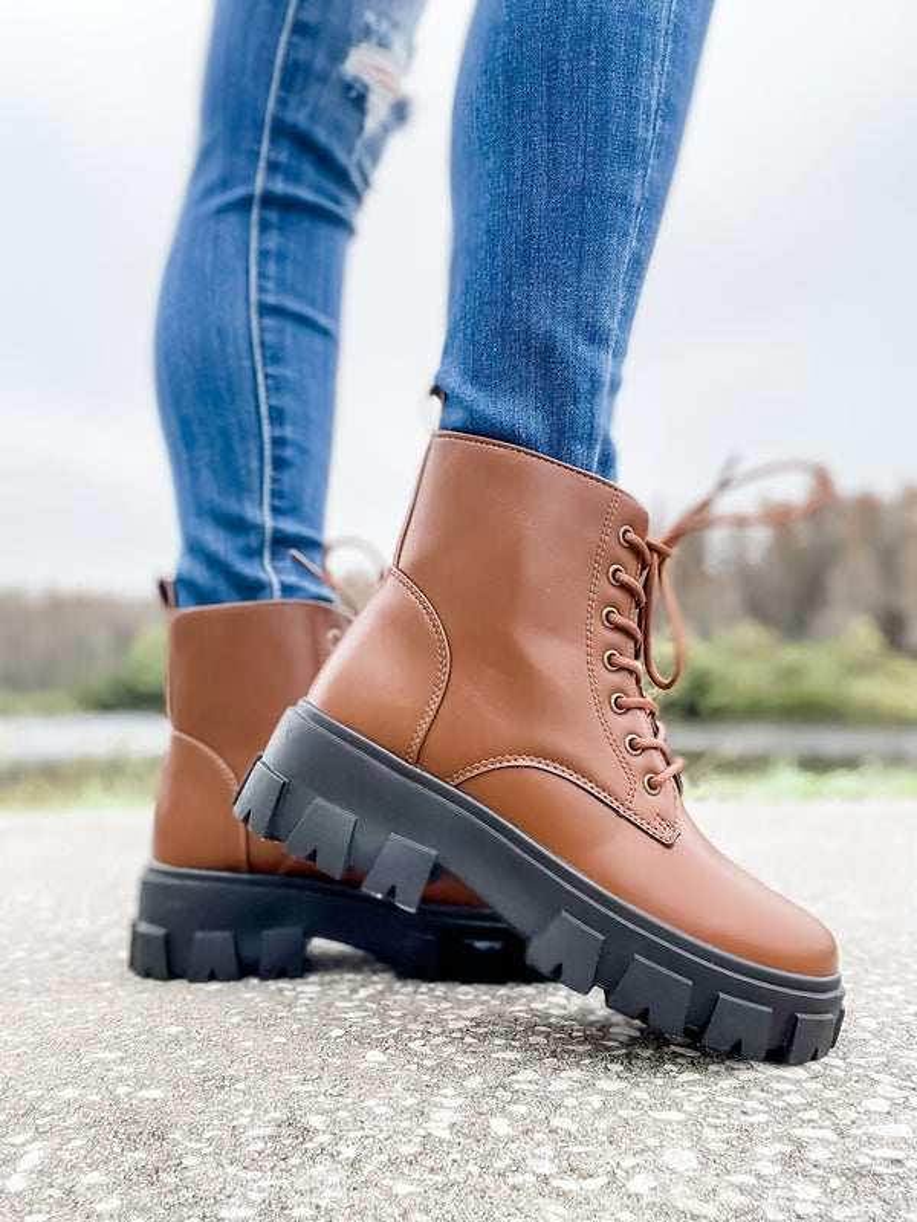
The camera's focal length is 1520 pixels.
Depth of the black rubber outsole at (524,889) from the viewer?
Approximately 0.645 meters.
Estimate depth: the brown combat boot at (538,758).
I'd say 0.664 meters.
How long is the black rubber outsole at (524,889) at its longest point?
Around 0.270 meters long.
